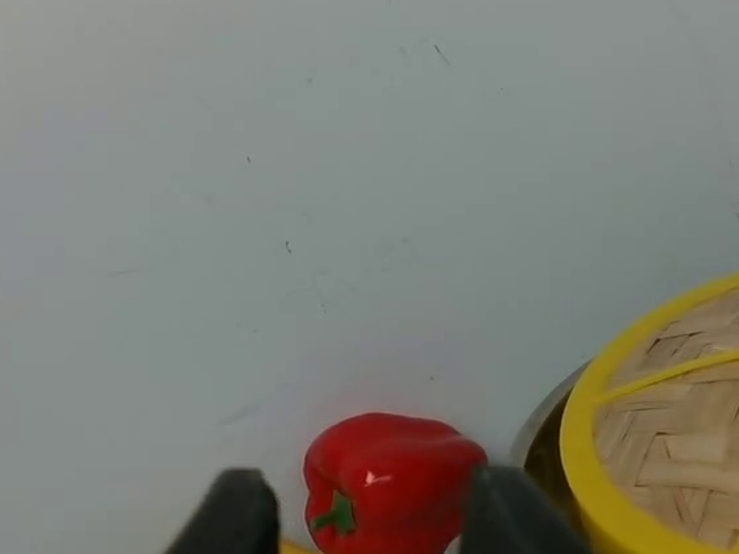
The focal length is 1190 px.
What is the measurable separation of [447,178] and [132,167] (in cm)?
15.4

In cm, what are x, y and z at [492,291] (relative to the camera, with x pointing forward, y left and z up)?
(61.6, -6.3, -0.7)

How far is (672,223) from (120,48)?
293 millimetres

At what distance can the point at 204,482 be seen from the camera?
2.043 feet

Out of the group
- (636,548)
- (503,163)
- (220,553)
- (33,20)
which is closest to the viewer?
(220,553)

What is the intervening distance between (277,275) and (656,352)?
0.613 ft

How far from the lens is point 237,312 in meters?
0.593

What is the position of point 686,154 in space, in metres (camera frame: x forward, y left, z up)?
(0.608, -0.161, 0.062)

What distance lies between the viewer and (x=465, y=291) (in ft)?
2.012

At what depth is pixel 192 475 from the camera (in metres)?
0.620

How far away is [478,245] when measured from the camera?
23.81 inches

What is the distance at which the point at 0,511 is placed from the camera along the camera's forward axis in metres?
0.605

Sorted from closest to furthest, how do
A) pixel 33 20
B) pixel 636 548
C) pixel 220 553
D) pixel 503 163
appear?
pixel 220 553, pixel 636 548, pixel 33 20, pixel 503 163

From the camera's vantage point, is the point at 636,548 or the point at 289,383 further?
the point at 289,383

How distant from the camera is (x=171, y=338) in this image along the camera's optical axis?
59.0cm

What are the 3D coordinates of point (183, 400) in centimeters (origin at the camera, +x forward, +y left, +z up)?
(60.4, 9.5, -6.3)

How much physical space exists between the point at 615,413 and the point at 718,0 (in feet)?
0.717

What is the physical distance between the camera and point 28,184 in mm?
548

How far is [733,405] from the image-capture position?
46.4 cm

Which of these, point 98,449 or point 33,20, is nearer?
point 33,20

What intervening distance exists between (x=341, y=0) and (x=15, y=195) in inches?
6.95

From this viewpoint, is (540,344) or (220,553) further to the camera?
(540,344)

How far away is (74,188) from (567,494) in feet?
0.862
